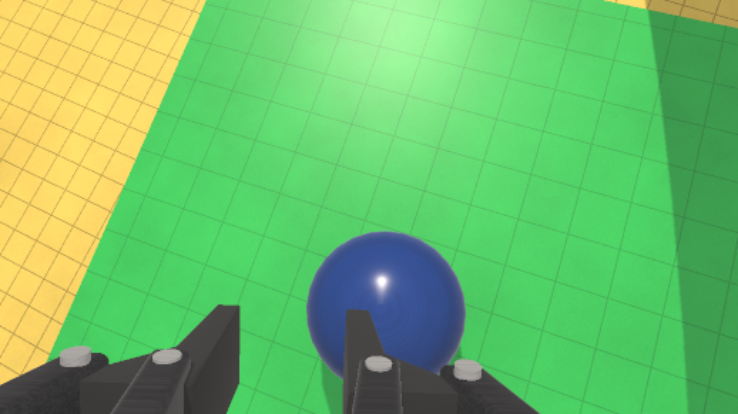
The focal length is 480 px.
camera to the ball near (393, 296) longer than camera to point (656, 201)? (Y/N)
N.
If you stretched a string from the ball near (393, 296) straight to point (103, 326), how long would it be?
Approximately 144 millimetres.
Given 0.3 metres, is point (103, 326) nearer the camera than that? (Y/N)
Y.
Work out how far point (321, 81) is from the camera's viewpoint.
Point (321, 81) sits about 226 millimetres away.
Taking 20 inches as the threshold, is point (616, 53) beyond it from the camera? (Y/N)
N.
